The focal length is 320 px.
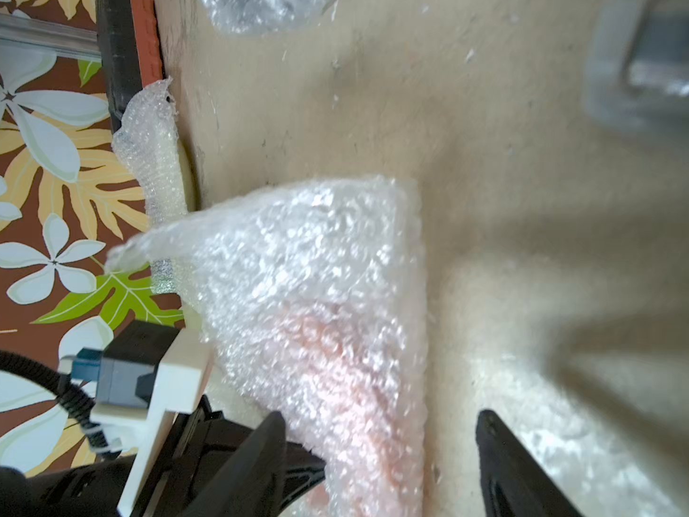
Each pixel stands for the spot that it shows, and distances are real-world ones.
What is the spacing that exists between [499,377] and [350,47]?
147 mm

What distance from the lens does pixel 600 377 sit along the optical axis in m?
0.085

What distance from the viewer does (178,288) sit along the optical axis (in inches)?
26.49

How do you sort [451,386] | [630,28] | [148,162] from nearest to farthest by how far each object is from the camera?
[630,28], [451,386], [148,162]

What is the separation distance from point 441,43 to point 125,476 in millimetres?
273

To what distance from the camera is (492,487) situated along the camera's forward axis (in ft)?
0.269

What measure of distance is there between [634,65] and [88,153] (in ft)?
2.728

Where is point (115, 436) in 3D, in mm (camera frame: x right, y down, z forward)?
(-123, 90, 189)

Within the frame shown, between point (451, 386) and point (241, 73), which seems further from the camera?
point (241, 73)

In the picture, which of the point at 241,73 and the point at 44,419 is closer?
the point at 241,73

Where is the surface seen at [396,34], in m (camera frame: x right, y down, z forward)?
(0.021, -0.084, 0.123)

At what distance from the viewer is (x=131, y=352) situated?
6.67 inches

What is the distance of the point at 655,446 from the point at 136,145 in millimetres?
694

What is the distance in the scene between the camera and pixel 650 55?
0.063 meters

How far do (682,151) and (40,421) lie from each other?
34.94 inches

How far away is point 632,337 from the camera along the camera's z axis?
7.7 cm

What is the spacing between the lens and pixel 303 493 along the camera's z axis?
0.222m

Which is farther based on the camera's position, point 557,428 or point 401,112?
point 401,112

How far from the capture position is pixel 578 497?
0.315 ft

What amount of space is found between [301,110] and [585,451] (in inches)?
7.71

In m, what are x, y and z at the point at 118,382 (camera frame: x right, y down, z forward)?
(-0.110, 0.056, 0.170)

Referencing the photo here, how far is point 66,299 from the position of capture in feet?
2.139

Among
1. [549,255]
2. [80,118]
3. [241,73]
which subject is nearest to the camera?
[549,255]
